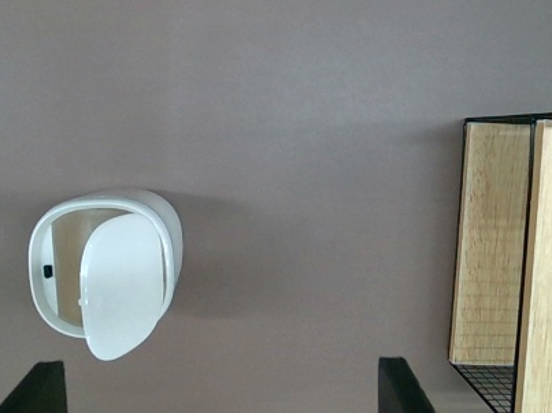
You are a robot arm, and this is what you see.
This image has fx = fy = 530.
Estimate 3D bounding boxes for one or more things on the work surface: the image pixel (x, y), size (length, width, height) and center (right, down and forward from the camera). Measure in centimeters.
1. white plastic container: [104, 270]; [13.4, 12.9, 23.4]; [-16.0, 5.1, 50.5] cm

